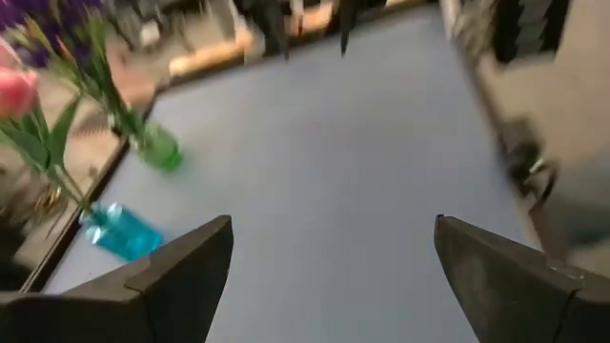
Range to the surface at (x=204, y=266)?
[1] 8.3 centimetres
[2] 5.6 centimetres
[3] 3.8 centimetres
1
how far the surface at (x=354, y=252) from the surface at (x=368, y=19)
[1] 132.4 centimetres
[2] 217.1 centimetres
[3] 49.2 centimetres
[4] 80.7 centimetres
3
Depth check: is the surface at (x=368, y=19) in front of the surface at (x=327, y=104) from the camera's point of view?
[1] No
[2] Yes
1
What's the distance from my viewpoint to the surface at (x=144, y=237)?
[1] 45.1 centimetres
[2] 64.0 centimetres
1
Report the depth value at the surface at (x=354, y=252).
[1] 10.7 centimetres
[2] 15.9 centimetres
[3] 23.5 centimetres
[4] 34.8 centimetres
4
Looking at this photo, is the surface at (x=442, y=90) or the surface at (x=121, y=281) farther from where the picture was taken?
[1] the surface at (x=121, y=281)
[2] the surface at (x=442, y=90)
2
